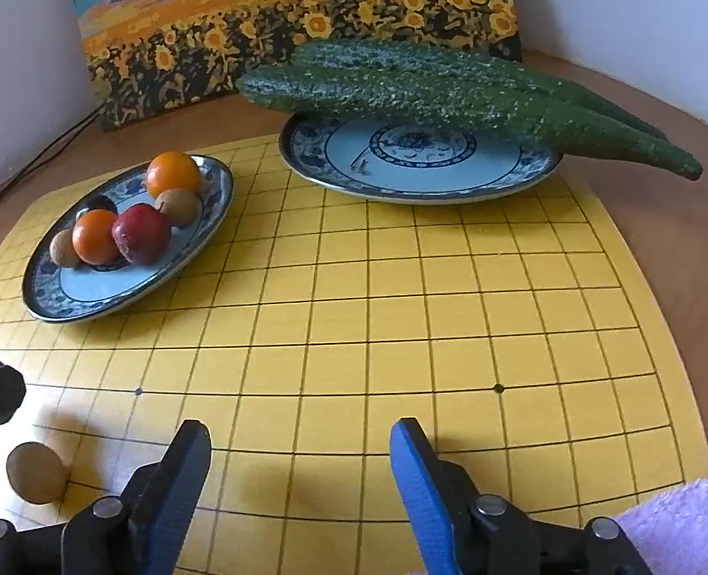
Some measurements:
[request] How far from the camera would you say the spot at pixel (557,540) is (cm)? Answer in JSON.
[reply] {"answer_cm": 6.4}
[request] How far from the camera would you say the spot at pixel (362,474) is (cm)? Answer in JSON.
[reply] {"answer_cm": 11.9}
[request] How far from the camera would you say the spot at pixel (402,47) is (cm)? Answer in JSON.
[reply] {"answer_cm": 23.9}
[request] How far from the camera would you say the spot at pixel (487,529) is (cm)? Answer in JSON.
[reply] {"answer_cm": 6.6}
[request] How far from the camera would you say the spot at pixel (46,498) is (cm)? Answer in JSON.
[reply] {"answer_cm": 10.4}
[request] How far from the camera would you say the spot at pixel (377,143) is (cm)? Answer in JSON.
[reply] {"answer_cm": 24.7}
